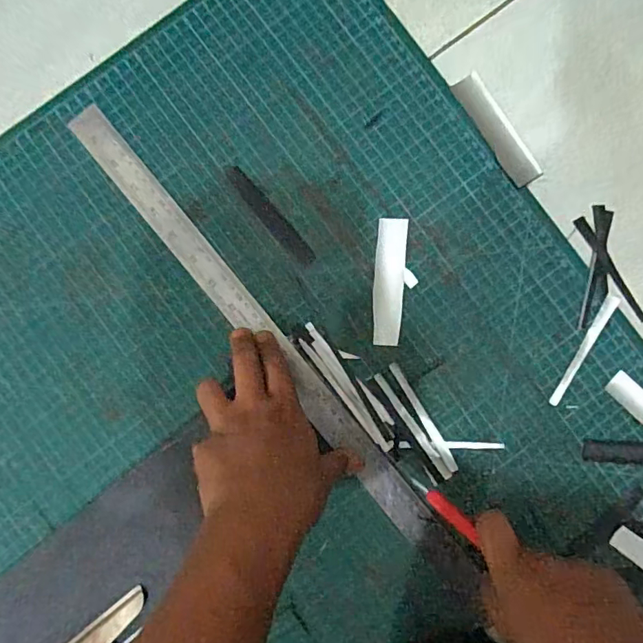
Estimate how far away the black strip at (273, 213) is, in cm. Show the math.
Opposite edges: (227, 167), (311, 263)
Real size ≈ 10.4 cm
Size in the image = √((311 - 227)² + (263 - 167)²) = 128 px
Focal length ≈ 500 px
Distance = focal length × real size / size in the image = 500 × 10.4 / 128 = 40.6 cm
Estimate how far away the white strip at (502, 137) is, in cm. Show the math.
Opposite edges: (461, 79), (531, 182)
Real size ≈ 10.2 cm
Size in the image = √((531 - 461)² + (182 - 79)²) = 125 px
Distance = focal length × real size / size in the image = 500 × 10.2 / 125 = 40.8 cm
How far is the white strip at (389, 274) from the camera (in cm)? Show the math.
Opposite edges: (394, 218), (384, 346)
Real size ≈ 10.3 cm
Size in the image = √((394 - 384)² + (346 - 218)²) = 128 px
Distance = focal length × real size / size in the image = 500 × 10.3 / 128 = 40.2 cm
